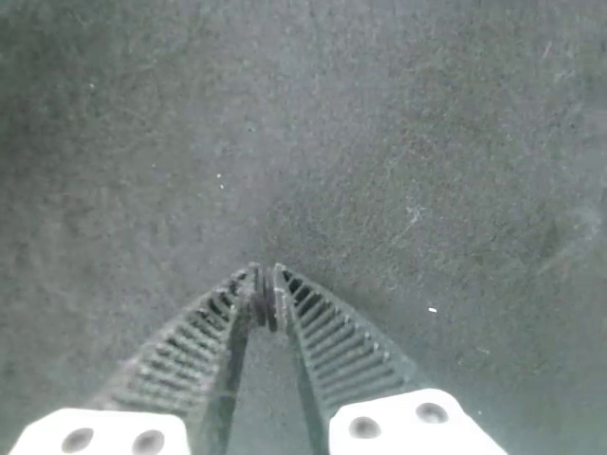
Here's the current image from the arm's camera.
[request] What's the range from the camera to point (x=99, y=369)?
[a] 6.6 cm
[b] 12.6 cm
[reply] b
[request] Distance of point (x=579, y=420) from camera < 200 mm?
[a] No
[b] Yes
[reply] b
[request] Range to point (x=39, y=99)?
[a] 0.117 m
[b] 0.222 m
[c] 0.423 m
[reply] a
